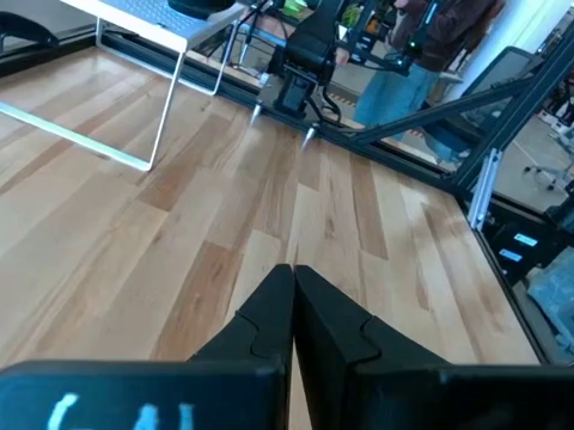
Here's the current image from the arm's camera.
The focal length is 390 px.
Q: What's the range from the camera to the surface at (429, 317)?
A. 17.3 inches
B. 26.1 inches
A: A. 17.3 inches
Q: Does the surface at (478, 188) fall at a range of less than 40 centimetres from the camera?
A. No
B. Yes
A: A. No
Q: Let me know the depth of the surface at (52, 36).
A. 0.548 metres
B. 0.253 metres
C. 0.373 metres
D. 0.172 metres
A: A. 0.548 metres
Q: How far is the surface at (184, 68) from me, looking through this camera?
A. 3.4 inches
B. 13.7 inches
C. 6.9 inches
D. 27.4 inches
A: D. 27.4 inches
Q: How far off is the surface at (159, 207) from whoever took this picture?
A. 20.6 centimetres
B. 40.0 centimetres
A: B. 40.0 centimetres
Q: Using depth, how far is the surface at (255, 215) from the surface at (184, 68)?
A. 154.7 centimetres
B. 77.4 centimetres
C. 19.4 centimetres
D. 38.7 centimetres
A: D. 38.7 centimetres
